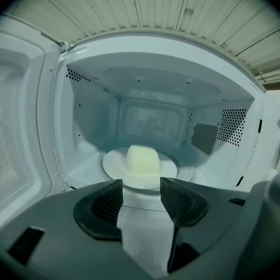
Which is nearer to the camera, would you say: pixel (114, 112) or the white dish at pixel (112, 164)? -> white dish at pixel (112, 164)
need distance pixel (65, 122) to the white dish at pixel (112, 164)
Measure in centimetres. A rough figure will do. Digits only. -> 11
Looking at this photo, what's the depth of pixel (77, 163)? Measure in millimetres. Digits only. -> 135
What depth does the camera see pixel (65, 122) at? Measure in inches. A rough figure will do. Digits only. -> 4
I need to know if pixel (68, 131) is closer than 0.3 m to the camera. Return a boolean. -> true
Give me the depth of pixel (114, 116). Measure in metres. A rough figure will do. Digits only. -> 0.31
